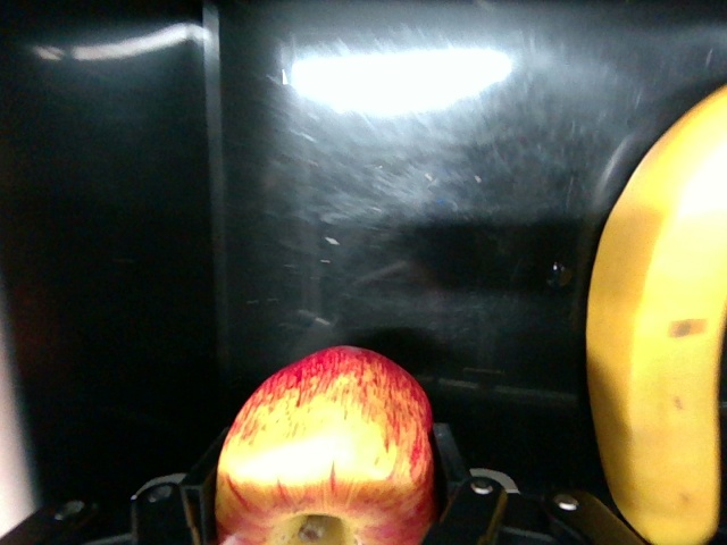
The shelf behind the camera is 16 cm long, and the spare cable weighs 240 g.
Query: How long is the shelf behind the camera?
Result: 16 cm
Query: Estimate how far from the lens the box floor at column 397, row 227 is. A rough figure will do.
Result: 186 mm.
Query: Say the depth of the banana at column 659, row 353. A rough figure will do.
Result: 144 mm.
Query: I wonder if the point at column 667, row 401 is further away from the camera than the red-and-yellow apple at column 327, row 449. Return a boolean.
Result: True
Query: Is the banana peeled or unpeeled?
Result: Unpeeled
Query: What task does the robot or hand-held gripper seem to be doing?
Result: Picking up an apple
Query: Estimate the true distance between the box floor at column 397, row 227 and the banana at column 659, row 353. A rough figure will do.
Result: 105 mm.
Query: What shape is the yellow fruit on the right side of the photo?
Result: Long and curved
